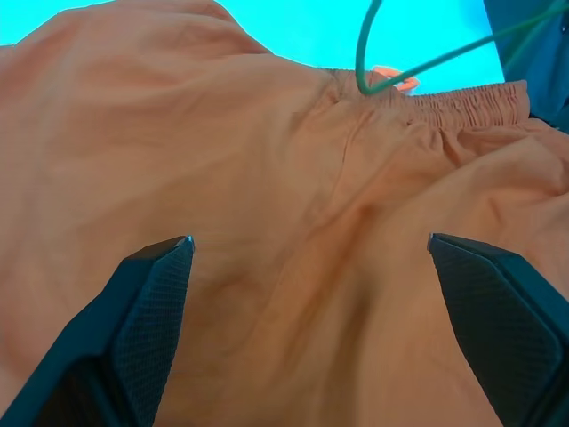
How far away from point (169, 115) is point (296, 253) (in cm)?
9.0

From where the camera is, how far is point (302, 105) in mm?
189

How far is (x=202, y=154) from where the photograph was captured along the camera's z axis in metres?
0.168

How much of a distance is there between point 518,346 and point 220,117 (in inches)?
5.91

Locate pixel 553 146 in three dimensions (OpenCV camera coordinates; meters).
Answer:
(0.153, -0.040, 0.198)

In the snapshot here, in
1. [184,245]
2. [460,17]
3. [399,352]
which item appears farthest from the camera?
[460,17]

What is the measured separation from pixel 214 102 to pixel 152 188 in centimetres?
5.2

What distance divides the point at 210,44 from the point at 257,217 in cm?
9.9

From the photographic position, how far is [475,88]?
21.8 cm

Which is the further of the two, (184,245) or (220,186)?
(220,186)

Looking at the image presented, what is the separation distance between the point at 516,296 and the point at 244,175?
0.125 meters

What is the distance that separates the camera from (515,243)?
0.174 metres

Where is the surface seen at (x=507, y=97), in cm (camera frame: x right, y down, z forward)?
(13.2, -7.1, 20.6)

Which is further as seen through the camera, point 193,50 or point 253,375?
point 193,50

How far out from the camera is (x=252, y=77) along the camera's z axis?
0.181 metres

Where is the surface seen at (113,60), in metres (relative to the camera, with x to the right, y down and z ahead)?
(-0.084, -0.076, 0.169)

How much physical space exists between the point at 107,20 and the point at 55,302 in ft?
0.465

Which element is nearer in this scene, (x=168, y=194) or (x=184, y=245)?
(x=184, y=245)

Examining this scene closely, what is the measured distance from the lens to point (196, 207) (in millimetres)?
156

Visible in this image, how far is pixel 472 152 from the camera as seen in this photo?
7.90 inches

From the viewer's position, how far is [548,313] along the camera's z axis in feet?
0.201

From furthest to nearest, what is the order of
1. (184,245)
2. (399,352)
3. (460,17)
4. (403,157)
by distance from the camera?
(460,17)
(403,157)
(399,352)
(184,245)

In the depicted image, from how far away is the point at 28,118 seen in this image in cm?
16.5
